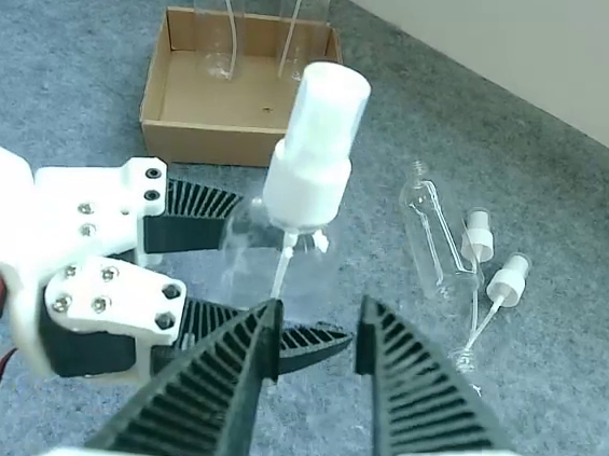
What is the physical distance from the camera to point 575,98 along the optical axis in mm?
457

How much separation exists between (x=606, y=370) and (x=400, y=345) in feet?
0.983

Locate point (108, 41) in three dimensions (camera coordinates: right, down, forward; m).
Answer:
(-0.180, -0.172, 0.453)

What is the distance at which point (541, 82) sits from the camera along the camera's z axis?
0.467 metres

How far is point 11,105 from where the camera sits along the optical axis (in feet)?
1.290

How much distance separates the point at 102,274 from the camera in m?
0.139

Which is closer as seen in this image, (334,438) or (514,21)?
(334,438)

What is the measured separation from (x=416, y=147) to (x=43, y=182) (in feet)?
1.098

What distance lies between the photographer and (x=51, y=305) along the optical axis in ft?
0.429

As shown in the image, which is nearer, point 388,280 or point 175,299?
point 175,299

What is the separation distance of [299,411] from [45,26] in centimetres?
40.8

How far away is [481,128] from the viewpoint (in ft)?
1.487

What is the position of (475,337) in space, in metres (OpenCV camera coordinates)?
(0.117, 0.075, 0.331)

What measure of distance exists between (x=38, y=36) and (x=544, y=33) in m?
0.460

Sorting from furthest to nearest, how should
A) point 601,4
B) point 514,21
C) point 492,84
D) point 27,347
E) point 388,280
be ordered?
point 492,84 > point 514,21 > point 601,4 > point 388,280 > point 27,347

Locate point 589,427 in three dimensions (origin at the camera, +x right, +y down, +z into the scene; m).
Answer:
(0.181, 0.127, 0.305)

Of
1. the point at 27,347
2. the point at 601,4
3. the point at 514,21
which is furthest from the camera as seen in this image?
the point at 514,21

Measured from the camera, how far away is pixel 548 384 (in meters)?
0.318

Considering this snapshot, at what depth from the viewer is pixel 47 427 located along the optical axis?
26.8 cm

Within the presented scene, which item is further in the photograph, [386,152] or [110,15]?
[110,15]

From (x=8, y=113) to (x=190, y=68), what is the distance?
15.0 cm

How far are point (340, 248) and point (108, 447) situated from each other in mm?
286

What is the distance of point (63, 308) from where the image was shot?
13.2cm
